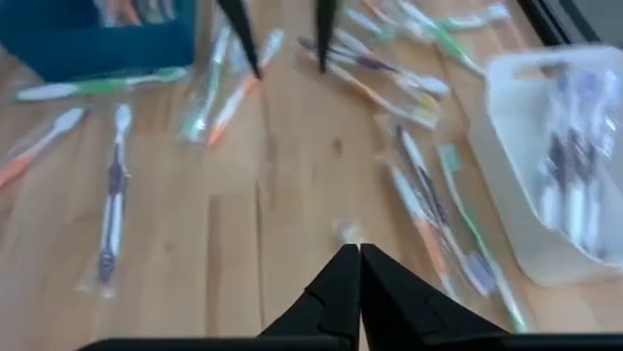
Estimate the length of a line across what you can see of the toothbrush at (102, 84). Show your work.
Actual size ≈ 18.0 cm
Endpoints: (15, 96), (185, 73)
Size in the image = √((185 - 15)² + (96 - 73)²) = 172 px
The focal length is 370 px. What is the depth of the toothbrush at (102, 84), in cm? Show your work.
Depth = focal length × actual size / size in the image = 370 × 18.0 / 172 = 38.7 cm
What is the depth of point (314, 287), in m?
0.08
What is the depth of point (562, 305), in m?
0.29
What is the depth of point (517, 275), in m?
0.31
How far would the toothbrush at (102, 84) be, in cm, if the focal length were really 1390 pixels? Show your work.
Depth = focal length × actual size / size in the image = 1390 × 18.0 / 172 = 145.5 cm
